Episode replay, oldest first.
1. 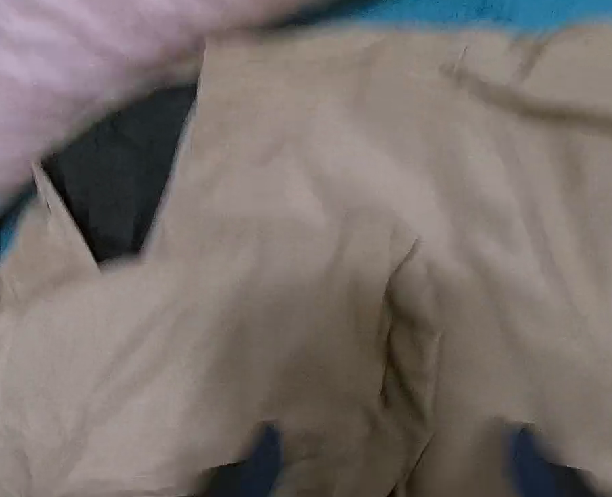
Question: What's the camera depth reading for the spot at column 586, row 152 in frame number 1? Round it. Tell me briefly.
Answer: 5 inches or so.

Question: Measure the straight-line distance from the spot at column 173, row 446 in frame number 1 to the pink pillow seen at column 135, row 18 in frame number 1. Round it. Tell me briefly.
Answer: approx 9 inches

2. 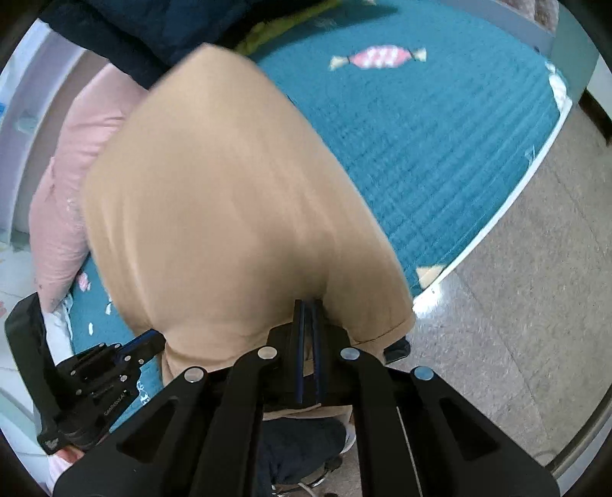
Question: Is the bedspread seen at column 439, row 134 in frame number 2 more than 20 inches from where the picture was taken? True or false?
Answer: False

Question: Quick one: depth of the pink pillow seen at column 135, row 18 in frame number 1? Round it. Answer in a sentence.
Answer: Its depth is about 8 inches.

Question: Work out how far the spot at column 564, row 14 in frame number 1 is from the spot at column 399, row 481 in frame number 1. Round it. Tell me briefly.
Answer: Straight line: 10 inches.

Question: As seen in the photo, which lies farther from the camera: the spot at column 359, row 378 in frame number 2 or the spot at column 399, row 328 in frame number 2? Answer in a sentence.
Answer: It's the spot at column 399, row 328 in frame number 2.

